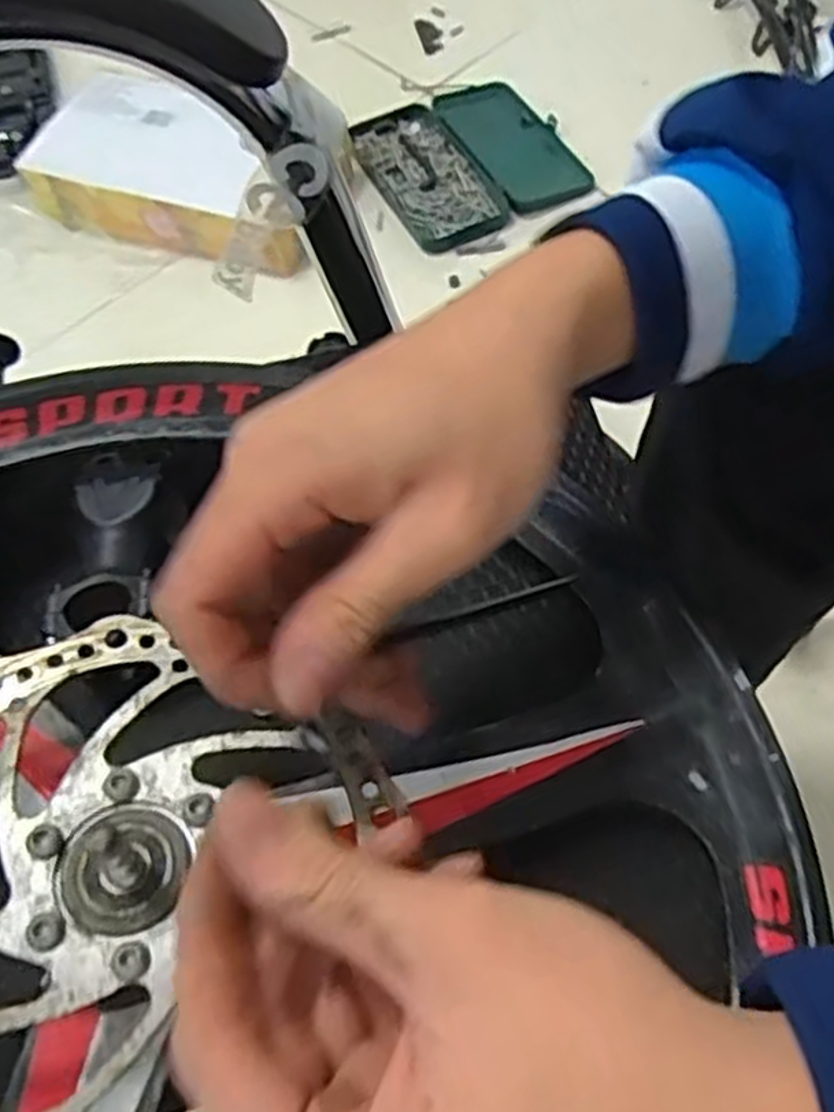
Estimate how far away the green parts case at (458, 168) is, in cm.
120.7
